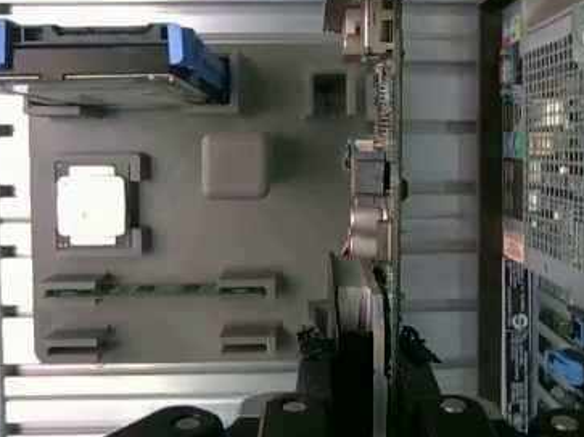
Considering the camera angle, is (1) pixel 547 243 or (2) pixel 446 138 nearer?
(1) pixel 547 243

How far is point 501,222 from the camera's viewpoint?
1.323ft

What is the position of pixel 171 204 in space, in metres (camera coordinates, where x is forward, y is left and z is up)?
(0.422, 0.078, 0.010)

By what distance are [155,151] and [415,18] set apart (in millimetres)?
193

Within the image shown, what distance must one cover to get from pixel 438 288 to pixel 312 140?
0.429 ft

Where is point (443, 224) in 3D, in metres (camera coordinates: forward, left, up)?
(0.423, -0.102, -0.004)

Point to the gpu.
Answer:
[367, 190]

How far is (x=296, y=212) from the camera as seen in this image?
421 millimetres

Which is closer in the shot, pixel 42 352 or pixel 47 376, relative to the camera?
pixel 42 352

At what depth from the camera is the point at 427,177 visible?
1.377 feet

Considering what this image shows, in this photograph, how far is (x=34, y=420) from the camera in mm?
450

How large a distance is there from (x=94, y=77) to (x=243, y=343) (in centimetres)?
20.4

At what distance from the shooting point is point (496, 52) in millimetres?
390

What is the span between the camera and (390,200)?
0.15m

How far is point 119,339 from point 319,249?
5.67 inches

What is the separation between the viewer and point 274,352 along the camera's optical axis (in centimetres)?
40.6

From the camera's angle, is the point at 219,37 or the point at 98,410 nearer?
the point at 219,37

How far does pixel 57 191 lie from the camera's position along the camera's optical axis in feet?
1.34
